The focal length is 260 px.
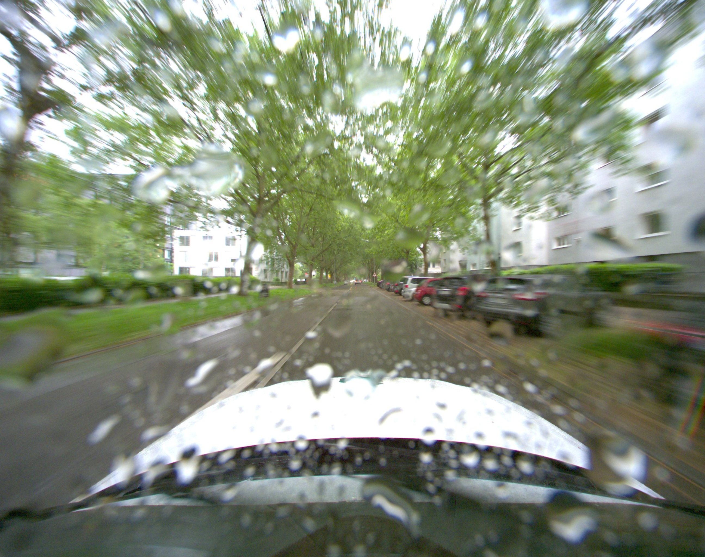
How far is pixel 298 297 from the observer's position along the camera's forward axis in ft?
79.0

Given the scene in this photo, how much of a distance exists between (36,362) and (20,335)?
2.45 meters

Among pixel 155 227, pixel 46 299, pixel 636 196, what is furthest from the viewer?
pixel 155 227

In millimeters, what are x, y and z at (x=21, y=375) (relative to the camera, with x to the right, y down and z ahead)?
(-6171, 1783, 4843)

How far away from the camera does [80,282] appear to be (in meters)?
13.7

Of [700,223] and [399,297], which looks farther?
[399,297]

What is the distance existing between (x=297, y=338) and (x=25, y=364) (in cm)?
539

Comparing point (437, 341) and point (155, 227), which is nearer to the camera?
point (437, 341)

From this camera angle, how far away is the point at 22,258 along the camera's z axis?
82.1 feet

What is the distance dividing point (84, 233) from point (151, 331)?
2567 cm

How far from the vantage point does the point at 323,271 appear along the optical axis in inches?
2616

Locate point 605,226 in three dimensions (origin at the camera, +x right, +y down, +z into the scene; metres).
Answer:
(18.13, -3.66, 19.25)

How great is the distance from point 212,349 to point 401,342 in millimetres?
4568

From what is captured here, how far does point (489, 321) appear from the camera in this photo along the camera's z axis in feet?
21.9

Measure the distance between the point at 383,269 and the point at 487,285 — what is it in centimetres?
6650

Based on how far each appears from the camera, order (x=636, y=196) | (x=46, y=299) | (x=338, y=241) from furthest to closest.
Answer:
(x=338, y=241) → (x=636, y=196) → (x=46, y=299)

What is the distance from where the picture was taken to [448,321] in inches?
368

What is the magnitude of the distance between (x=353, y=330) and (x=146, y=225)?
2297 cm

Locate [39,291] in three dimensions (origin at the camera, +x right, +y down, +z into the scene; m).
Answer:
(-13.92, 0.64, 11.56)

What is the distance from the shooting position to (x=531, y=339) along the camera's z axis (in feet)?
21.3

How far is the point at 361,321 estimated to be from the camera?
9.80 meters

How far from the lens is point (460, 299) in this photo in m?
9.37

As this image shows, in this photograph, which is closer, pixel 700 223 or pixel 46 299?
pixel 46 299
